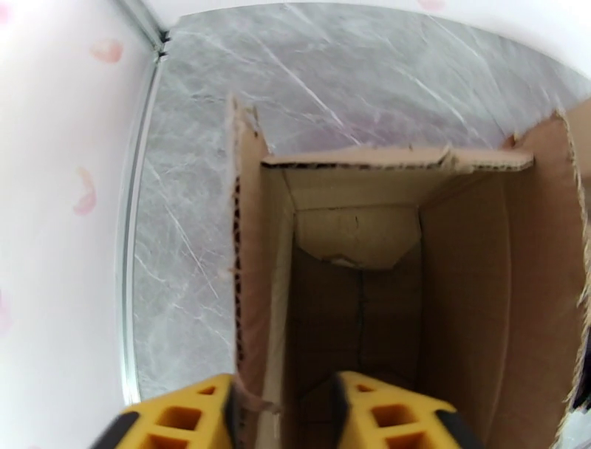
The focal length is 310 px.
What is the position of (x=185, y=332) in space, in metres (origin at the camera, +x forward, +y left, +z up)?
(0.312, 0.113, -0.110)

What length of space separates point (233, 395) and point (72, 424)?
0.36 metres

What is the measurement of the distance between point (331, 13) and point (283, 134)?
0.20 m

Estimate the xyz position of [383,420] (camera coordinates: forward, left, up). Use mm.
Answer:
(71, -26, -52)

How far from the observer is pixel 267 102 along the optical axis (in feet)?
1.08

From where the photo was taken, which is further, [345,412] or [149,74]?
[149,74]

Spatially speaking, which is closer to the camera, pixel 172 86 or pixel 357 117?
pixel 357 117

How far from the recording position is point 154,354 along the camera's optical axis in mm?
313

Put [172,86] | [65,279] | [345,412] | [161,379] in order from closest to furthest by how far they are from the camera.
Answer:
1. [345,412]
2. [65,279]
3. [161,379]
4. [172,86]

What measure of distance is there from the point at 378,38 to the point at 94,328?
0.52 metres

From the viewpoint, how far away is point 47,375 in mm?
224

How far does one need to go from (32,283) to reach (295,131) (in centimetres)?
32.5

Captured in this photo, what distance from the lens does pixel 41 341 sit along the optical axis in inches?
8.93

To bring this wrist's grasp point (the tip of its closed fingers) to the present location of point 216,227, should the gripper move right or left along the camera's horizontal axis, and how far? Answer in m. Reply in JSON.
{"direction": "left", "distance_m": 0.078}

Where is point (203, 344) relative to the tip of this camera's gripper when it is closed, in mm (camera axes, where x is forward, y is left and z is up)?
(219, 94, -73)

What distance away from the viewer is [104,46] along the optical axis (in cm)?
28.5

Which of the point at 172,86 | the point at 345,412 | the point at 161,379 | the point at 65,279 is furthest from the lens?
the point at 172,86

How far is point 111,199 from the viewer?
36.0cm

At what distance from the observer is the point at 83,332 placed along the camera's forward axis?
0.975 feet

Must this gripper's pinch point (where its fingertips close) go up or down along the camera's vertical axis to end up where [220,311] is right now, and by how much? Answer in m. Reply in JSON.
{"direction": "down", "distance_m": 0.034}

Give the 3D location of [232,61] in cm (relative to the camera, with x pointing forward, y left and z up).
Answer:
(33.8, 7.0, 20.9)

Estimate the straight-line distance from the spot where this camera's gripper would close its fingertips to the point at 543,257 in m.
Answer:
0.11

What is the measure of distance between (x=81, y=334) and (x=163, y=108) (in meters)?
0.30

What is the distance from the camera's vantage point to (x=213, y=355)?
0.31 m

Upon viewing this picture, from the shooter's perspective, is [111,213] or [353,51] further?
[111,213]

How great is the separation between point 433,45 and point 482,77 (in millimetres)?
79

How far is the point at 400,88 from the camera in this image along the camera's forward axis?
316 mm
